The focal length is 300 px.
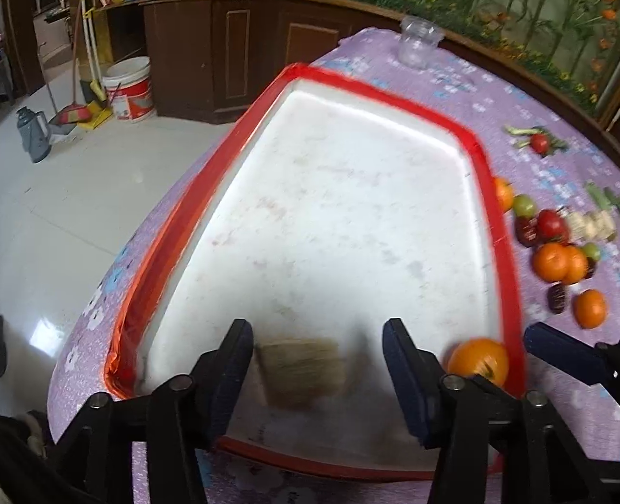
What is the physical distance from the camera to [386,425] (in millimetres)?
127

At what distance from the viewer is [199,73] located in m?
1.21

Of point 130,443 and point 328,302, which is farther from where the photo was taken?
point 328,302

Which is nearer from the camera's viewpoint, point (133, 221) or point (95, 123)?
point (133, 221)

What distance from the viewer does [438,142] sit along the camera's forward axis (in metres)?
0.27

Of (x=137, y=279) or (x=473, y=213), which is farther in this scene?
(x=473, y=213)

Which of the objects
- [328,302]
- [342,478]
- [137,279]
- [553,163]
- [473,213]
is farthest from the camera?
[553,163]

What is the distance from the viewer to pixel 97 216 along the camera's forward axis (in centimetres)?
106.1

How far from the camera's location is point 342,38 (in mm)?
1064

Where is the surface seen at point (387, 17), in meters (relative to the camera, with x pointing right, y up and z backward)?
(0.322, 0.990, -0.924)

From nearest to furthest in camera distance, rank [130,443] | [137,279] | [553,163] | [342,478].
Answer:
[130,443] < [342,478] < [137,279] < [553,163]

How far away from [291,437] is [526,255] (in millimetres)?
239

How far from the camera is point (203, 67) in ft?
3.86

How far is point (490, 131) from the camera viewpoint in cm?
33.5

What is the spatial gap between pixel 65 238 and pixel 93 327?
1.28m

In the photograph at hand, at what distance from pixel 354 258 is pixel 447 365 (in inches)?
3.36

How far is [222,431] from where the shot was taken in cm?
7.4

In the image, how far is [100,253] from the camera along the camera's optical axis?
97.2 cm

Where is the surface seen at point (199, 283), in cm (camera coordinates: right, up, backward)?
(-5.9, -1.7, -15.1)

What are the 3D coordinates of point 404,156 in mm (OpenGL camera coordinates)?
(84, 84, -244)

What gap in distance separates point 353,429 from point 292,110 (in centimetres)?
25.3

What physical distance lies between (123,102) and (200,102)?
50.6cm

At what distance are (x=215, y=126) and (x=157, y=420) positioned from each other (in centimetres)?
164.6
